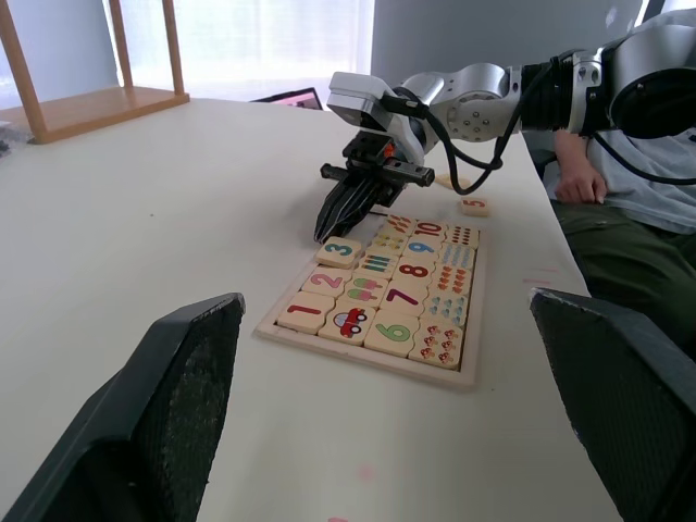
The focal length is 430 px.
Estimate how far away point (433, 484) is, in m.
0.18
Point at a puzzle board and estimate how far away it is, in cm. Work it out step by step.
Pixel: (393, 303)
Endpoints: (307, 266), (482, 312)
Apparent size = √((482 − 307)² + (312 − 266)²) = 181 px
True size ≈ 13.0 cm
Distance from the camera = focal length × true size / apparent size = 430 × 13.0 / 181 = 30.9 cm
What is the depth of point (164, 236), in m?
0.36
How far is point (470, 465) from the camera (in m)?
0.19
